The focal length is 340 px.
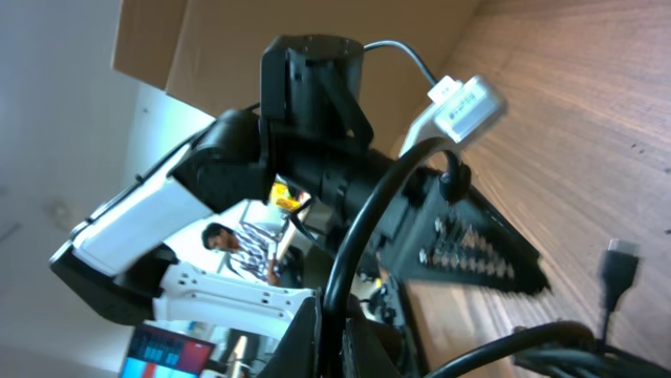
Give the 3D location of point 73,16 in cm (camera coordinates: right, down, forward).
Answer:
(-173.6, -115.4, 226.3)

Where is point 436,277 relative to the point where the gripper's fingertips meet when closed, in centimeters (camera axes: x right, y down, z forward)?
(6.1, 1.7, 10.2)

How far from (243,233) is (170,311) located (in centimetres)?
215.9

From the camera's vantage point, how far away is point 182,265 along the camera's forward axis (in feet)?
1.387

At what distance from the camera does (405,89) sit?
2.761 ft

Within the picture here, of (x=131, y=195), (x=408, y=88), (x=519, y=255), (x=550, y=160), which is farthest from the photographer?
(x=408, y=88)

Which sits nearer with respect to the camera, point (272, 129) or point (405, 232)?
point (405, 232)

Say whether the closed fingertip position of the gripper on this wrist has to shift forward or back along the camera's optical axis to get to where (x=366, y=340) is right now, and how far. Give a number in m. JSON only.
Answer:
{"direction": "back", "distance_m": 0.024}

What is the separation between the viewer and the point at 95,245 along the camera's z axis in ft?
1.093

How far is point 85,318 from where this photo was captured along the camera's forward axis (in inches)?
129.78

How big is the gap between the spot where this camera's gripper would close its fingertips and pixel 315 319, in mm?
17

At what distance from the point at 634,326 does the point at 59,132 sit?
3332 mm

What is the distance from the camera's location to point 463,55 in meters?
0.729

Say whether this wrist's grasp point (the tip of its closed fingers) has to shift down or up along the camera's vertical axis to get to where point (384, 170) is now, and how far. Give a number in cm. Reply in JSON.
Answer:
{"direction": "up", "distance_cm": 4.7}

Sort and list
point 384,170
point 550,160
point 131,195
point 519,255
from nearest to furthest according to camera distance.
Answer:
1. point 519,255
2. point 384,170
3. point 131,195
4. point 550,160

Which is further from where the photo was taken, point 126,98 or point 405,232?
point 126,98

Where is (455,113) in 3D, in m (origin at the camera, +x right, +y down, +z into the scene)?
(0.078, -0.047, 0.215)

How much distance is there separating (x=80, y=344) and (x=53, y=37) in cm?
293.2

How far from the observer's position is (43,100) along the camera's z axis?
97.73 inches

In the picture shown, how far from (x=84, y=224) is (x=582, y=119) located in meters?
0.555

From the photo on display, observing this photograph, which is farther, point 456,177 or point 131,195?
point 131,195

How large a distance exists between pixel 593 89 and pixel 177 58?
856mm

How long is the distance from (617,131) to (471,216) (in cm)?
26.9

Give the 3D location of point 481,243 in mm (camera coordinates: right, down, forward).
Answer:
(84, 31, 189)

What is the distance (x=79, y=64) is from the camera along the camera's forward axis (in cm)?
238.4

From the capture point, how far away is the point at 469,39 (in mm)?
739

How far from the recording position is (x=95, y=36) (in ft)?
7.583
